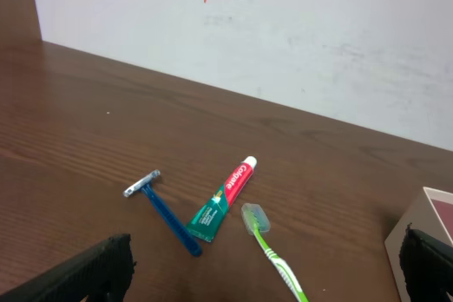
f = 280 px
<question>How much do the fingers need to go left or right to get in line with the toothpaste tube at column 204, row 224?
A) right by 0.06 meters
B) left by 0.06 meters</question>
<answer>B)</answer>
<question>How far away from the viewer does the blue razor sit?
A) 0.64 meters
B) 0.08 meters
C) 0.32 meters
D) 0.16 meters</question>
<answer>C)</answer>
<question>How far is the green toothbrush from where the fingertips are?
A) 0.23 meters
B) 0.11 meters</question>
<answer>A)</answer>
<question>The toothpaste tube: still ahead of the fingertips after they advance 0.27 meters in the direction they face?
A) No
B) Yes</question>
<answer>A)</answer>
<question>Sideways move to line up with the blue razor, please.
A) right by 0.14 meters
B) left by 0.14 meters</question>
<answer>B)</answer>
